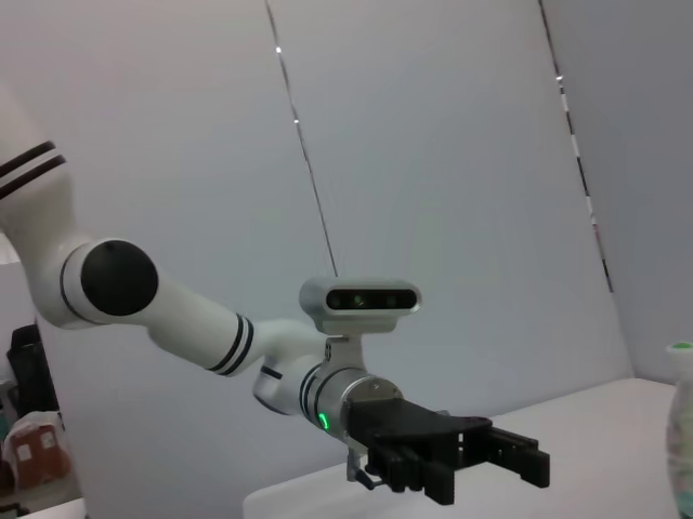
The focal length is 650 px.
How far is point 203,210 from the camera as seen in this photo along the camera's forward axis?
0.89 m

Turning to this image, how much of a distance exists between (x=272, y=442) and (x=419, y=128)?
0.49 m

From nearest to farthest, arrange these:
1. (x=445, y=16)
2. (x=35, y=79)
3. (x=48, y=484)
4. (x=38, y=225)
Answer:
(x=38, y=225) < (x=35, y=79) < (x=445, y=16) < (x=48, y=484)

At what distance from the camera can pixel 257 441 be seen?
0.90 m

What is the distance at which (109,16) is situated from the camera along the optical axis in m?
0.88

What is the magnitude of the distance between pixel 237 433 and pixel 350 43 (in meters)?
0.57

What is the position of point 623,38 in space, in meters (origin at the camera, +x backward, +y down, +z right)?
(-0.833, -0.281, 0.339)

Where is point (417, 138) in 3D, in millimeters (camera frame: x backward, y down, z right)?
(-953, -178, 92)

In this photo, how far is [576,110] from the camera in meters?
0.97

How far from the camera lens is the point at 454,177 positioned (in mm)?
962

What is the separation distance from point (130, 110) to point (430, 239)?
17.61 inches

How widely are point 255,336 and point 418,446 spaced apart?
204mm

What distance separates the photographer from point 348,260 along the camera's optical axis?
0.93 metres

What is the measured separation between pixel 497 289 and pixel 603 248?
0.17 m

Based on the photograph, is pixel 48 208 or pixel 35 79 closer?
pixel 48 208

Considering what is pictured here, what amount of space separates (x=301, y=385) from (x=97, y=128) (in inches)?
19.53

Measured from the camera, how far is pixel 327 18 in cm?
93.4

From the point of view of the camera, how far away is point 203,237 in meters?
0.89

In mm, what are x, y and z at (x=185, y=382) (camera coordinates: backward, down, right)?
(-885, 163, -226)

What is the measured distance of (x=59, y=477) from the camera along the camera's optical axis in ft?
10.02

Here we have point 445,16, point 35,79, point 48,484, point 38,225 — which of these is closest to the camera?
point 38,225

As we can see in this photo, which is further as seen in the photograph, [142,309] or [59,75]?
[59,75]

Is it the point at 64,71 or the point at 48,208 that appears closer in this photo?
the point at 48,208
